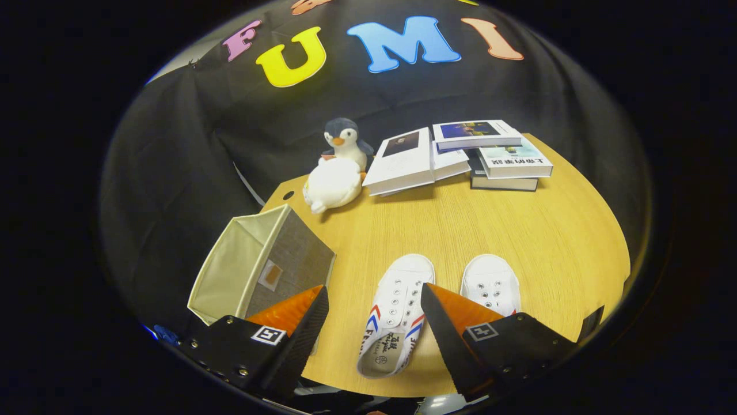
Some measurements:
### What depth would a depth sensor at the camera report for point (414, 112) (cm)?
around 61.5 cm

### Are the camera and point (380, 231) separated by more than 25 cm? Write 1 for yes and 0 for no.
1

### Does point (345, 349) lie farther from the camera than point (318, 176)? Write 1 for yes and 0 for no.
0

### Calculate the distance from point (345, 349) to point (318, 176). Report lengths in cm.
around 45.6 cm

